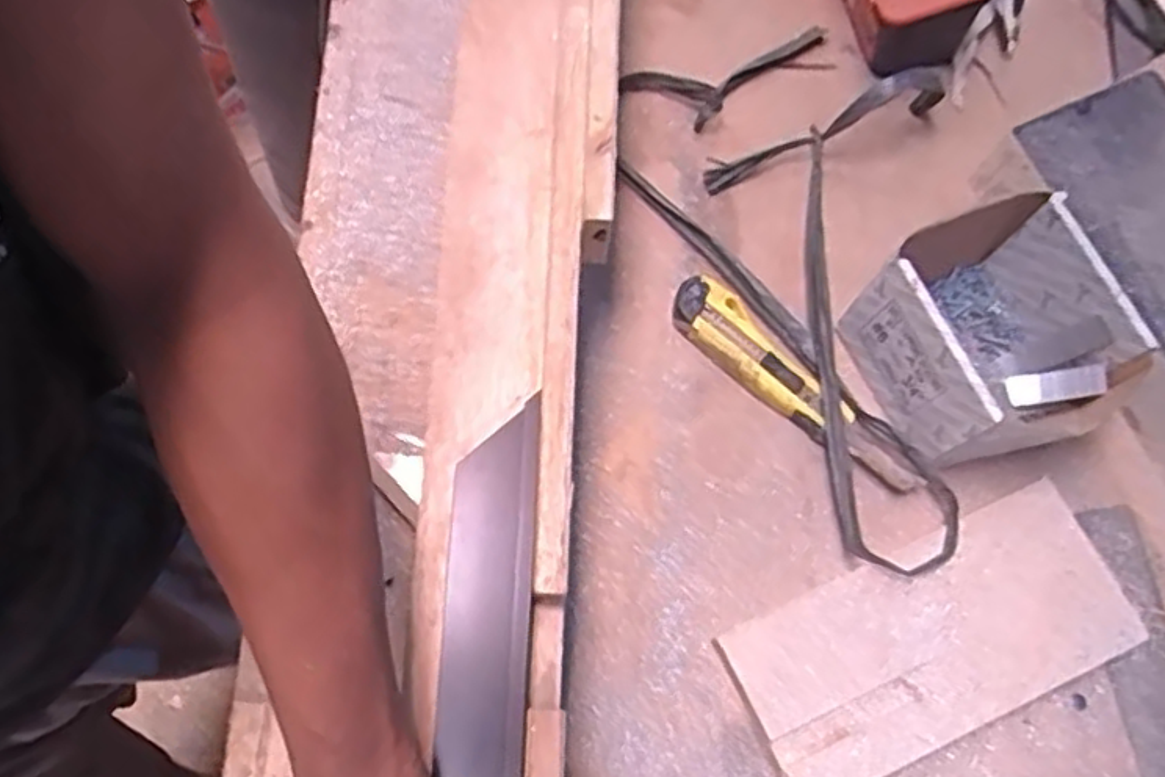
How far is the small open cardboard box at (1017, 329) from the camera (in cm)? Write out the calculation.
Edges: (880, 406), (1106, 263)
True size across the line of sight ≈ 17.2 cm
Apparent size = √((1106 − 880)² + (406 − 263)²) = 267 px
Focal length ≈ 900 px
Depth = focal length × true size ÷ apparent size = 900 × 17.2 ÷ 267 = 58.0 cm
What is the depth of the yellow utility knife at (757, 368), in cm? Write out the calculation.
Edges: (677, 288), (823, 420)
True size across the line of sight ≈ 13.4 cm
Apparent size = √((823 − 677)² + (420 − 288)²) = 197 px
Depth = focal length × true size ÷ apparent size = 900 × 13.4 ÷ 197 = 61.2 cm
